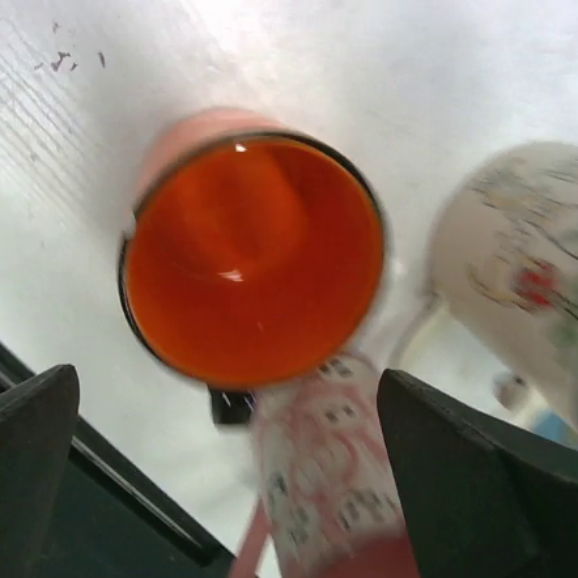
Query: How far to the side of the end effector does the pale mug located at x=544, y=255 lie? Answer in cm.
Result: 11.7 centimeters to the right, more or less.
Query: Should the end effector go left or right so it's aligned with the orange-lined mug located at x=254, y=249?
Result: Easy: right.
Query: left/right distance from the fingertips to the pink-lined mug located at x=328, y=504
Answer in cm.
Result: 3.9 centimeters to the right, roughly.
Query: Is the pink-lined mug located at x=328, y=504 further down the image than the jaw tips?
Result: Yes.
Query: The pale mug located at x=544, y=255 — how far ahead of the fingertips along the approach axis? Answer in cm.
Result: About 5.7 centimeters, forward only.
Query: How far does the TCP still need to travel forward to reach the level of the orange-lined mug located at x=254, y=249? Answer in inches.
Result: Approx. 3.9 inches.
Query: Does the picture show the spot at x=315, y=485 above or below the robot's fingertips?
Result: In the picture, the spot at x=315, y=485 is below the robot's fingertips.
